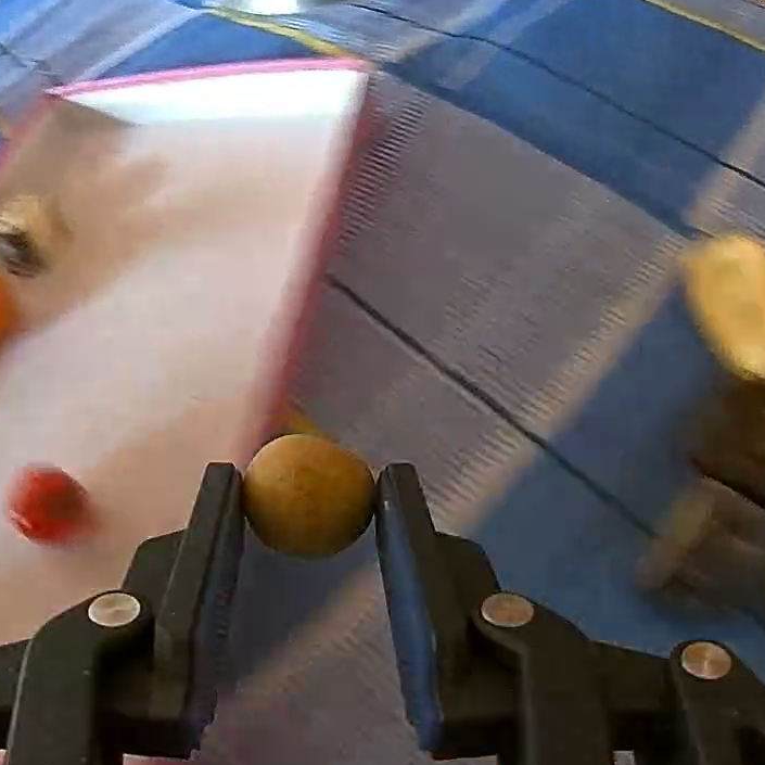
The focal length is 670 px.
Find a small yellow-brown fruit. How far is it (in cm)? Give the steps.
Position in the image: (307, 488)
Edges: (309, 435), (309, 556)
Size in the image = 556 - 435 = 121 px
Real size ≈ 2.1 cm
Distance = focal length × real size / size in the image = 670 × 2.1 / 121 = 11.6 cm
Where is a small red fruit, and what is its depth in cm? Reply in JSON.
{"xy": [48, 504], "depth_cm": 19.0}
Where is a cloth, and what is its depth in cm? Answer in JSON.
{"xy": [584, 106], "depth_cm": 27.6}
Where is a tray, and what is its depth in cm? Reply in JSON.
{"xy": [199, 190], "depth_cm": 29.5}
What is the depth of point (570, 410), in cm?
20.0
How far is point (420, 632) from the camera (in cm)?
7.3
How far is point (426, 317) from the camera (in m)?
0.232
